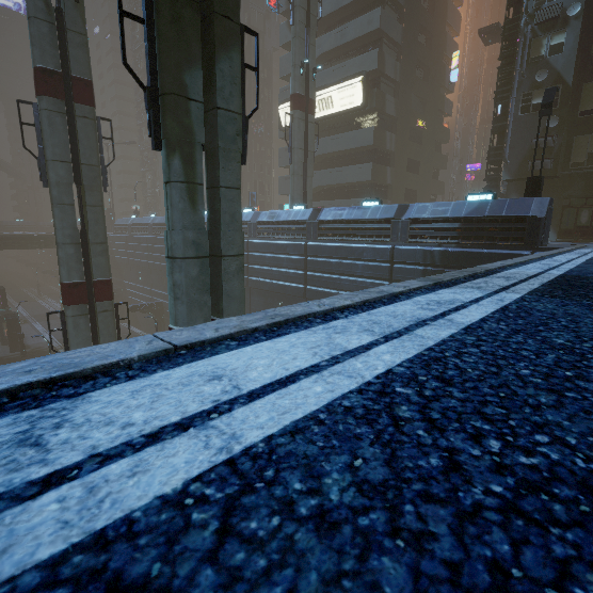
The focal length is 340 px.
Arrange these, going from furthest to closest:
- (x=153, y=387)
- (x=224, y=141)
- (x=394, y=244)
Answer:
(x=394, y=244)
(x=224, y=141)
(x=153, y=387)

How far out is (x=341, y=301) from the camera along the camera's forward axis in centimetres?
274

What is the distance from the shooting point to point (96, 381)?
4.39ft

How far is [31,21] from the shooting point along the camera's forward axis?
13.6 meters

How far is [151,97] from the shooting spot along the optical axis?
7.46 m

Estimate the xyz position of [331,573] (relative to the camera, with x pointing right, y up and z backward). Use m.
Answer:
(0.06, -0.47, -0.58)

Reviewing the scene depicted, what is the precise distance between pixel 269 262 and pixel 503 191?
20.7 metres

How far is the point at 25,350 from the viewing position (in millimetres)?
33157

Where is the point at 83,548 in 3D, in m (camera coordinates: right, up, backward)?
(-0.39, -0.46, -0.60)

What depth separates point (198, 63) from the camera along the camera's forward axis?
7.82 m

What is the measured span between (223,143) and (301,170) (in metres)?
18.3

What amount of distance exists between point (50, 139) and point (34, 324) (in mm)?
40442

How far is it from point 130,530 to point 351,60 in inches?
1476

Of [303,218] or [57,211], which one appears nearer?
[57,211]

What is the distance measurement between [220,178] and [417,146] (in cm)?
3399

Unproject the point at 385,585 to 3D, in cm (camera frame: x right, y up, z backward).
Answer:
(15, -48, -56)

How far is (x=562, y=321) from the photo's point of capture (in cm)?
230

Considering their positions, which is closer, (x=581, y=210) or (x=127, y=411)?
(x=127, y=411)

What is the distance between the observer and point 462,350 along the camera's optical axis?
1.71 m

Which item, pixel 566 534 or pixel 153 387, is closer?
pixel 566 534

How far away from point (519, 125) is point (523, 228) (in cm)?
1274

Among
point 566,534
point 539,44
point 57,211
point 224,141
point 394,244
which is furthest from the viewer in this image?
point 539,44

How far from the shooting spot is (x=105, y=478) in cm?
78
